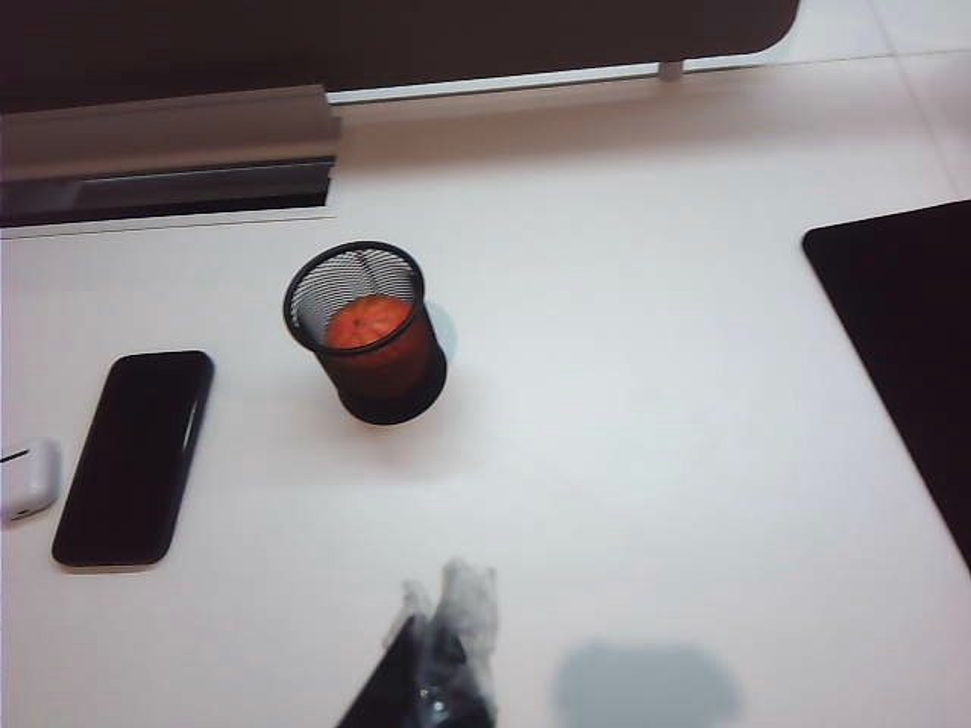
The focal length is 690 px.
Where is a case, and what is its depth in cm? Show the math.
Pixel: (28, 480)
Edges: (30, 440), (30, 513)
Apparent span = 513 - 440 = 73 px
Physical span ≈ 5.5 cm
Distance from the camera = focal length · physical span / apparent span = 690 · 5.5 / 73 = 52.0 cm
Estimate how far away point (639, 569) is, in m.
0.417
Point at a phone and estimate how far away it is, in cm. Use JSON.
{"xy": [134, 457], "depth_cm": 49.6}
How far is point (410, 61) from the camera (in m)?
0.649
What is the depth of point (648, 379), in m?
0.489
